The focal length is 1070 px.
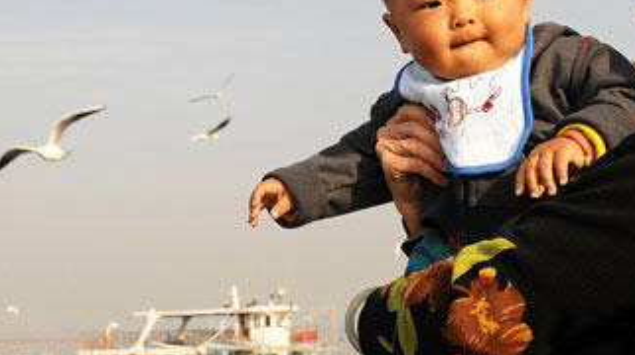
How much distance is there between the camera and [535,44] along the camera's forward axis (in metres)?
1.84

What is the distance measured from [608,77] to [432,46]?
0.30m

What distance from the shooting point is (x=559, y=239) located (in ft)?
3.94

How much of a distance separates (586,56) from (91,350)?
5305 centimetres

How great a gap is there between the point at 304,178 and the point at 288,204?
0.19ft

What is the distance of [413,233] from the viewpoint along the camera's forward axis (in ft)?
5.96

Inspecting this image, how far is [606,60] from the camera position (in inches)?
68.0

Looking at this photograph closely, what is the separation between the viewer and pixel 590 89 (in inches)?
67.1

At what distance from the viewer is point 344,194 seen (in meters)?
2.06

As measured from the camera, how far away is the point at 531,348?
121cm

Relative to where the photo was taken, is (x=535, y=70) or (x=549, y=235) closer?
(x=549, y=235)

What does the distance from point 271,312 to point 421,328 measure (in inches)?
1869

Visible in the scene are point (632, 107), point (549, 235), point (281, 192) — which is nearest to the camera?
point (549, 235)

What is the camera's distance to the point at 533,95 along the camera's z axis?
178cm

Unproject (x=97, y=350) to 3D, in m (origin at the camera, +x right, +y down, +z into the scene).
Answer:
(-10.55, 8.28, 51.54)

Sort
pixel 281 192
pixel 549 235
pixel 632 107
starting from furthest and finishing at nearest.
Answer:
1. pixel 281 192
2. pixel 632 107
3. pixel 549 235

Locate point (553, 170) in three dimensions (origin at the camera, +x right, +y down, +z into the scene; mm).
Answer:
(322, -9, 1470)

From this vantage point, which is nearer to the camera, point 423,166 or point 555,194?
point 555,194

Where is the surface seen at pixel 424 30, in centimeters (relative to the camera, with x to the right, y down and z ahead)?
(18, -25, 181)

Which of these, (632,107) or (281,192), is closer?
(632,107)

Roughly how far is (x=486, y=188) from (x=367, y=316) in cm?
37

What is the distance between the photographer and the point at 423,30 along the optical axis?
1.81 meters

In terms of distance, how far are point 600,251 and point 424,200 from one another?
67cm
